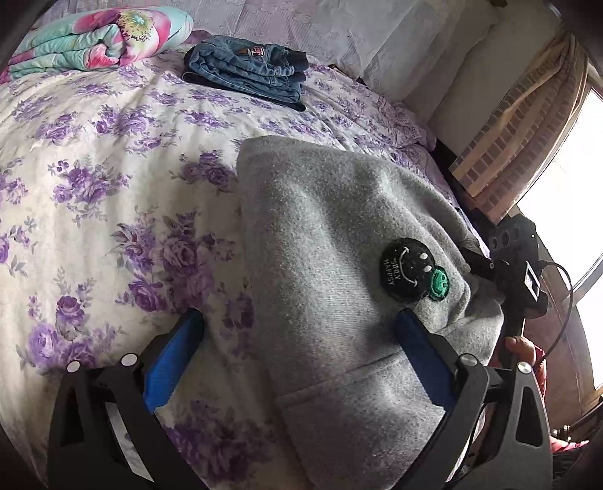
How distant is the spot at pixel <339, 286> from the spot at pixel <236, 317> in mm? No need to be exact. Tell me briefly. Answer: Roughly 52 mm.
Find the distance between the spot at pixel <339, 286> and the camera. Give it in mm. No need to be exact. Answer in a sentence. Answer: The camera is 99 mm from the spot at pixel <339, 286>.
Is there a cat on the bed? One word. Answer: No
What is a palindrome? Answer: A palindrome is a word or phrase that reads the same forwards and backwards.
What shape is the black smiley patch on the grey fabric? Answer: Round, like a circle
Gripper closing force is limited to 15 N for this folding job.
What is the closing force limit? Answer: 15 N
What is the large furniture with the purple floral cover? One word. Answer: Bed
